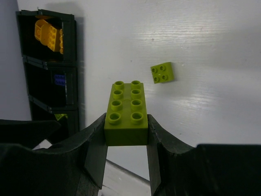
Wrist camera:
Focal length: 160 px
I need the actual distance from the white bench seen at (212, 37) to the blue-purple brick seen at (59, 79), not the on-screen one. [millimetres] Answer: The distance is about 428 millimetres.
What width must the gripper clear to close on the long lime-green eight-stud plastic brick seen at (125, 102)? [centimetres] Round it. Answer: The long lime-green eight-stud plastic brick seen at (125, 102): about 3 centimetres.
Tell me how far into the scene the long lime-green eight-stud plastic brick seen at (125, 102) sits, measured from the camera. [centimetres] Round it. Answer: 14 centimetres, roughly.
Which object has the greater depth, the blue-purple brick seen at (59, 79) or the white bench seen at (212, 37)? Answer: I'd go with the blue-purple brick.
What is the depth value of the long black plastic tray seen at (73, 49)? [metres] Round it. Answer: I'd estimate 0.40 metres.
